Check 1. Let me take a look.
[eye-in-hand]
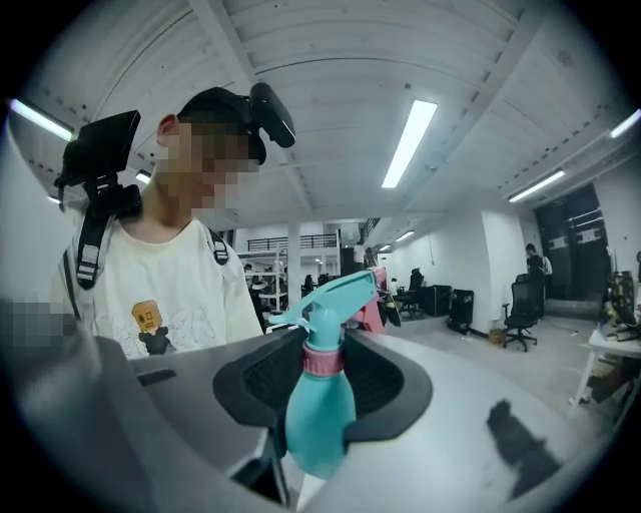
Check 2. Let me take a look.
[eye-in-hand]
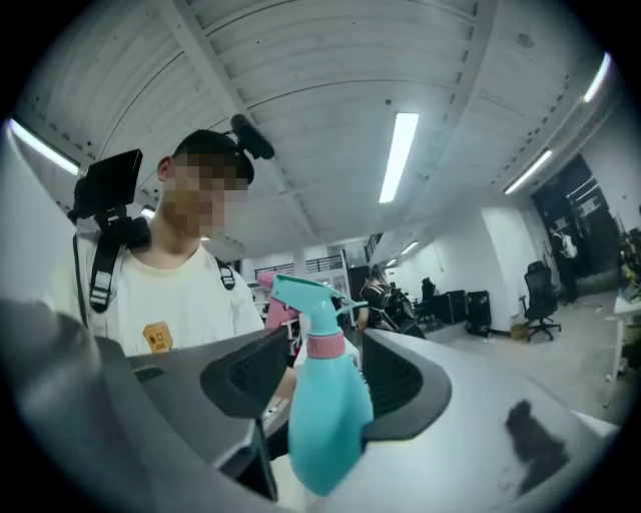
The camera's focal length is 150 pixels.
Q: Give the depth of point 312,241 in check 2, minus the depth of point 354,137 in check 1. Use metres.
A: 2.14 m
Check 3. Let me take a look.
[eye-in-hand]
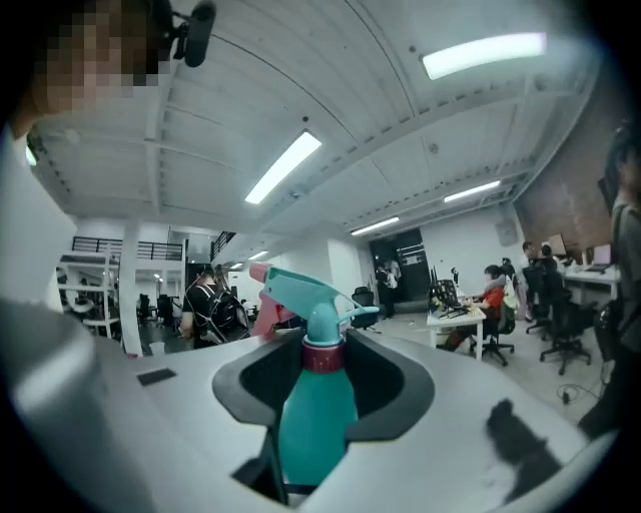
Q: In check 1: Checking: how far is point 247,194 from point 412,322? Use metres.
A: about 4.26 m
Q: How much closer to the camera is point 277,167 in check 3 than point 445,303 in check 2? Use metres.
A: 1.54 m
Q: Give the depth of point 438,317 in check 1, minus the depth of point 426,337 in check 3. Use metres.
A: 0.43 m
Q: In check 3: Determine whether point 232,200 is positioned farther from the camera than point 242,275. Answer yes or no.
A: no
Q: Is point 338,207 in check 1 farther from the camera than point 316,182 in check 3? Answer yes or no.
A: yes
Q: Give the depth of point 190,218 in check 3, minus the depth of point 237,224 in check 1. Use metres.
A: -1.50 m
